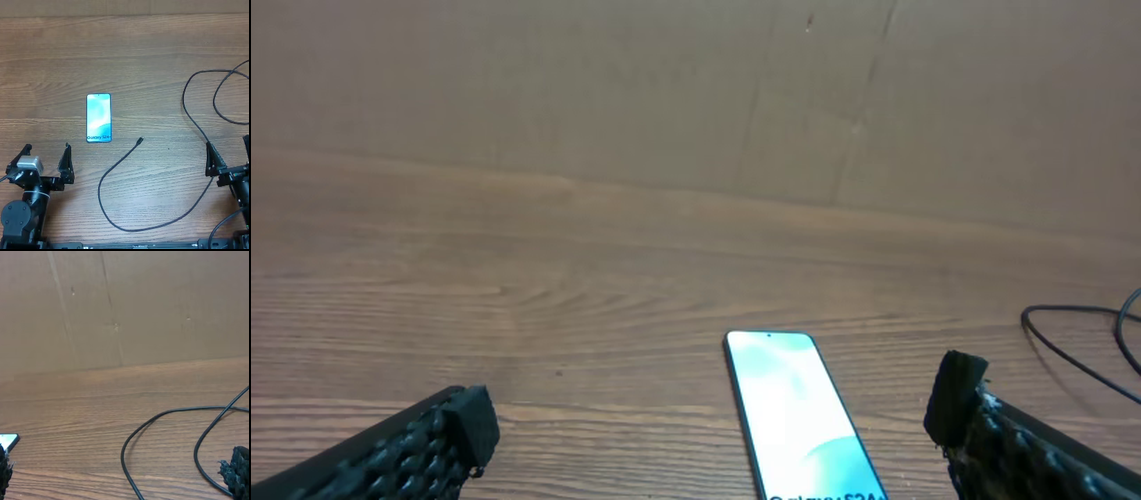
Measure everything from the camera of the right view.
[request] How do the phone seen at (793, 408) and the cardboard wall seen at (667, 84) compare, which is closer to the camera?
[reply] phone
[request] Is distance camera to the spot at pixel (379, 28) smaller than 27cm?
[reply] nope
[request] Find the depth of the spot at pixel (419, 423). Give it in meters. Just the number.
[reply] 0.072
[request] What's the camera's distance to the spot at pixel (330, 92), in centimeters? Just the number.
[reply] 52.0
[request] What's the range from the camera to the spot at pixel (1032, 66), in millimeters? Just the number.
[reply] 595
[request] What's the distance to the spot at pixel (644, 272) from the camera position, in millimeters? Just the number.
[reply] 434
